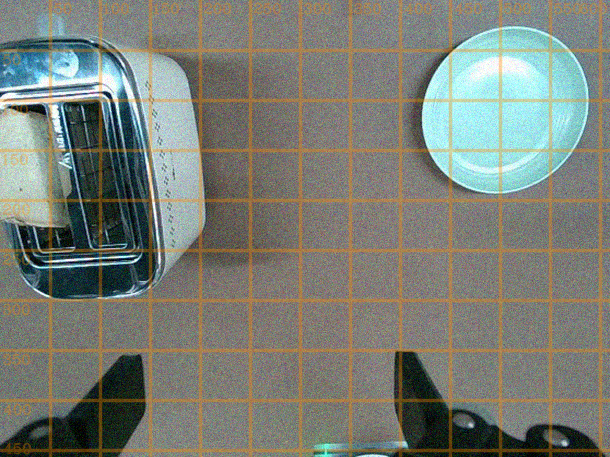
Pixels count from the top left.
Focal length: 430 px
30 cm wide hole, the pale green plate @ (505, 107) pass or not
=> Yes
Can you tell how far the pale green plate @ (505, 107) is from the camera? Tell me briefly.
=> 53 cm, roughly.
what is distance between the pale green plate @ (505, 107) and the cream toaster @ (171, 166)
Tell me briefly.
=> Around 41 cm, point to point.
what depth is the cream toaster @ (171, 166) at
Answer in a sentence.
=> I'd say 44 cm.
